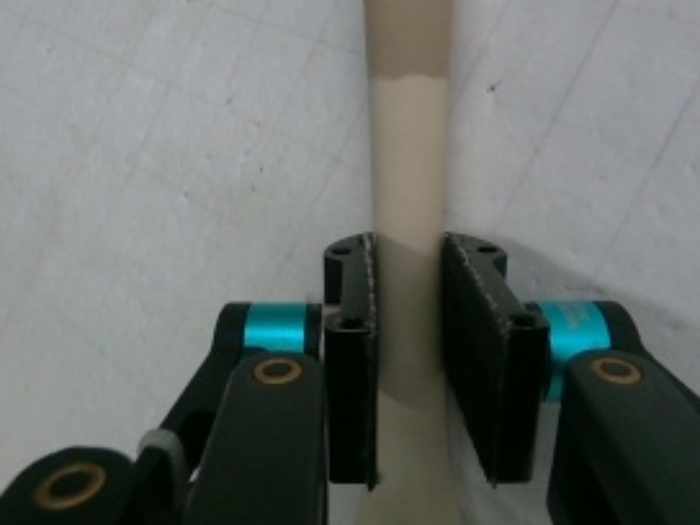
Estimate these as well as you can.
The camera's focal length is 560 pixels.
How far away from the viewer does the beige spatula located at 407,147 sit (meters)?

Around 0.092 m

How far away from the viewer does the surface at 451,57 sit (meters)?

Around 0.114 m

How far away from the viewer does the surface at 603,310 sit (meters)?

Around 0.079 m

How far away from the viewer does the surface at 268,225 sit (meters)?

Around 0.129 m

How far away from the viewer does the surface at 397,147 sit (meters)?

Around 0.093 m

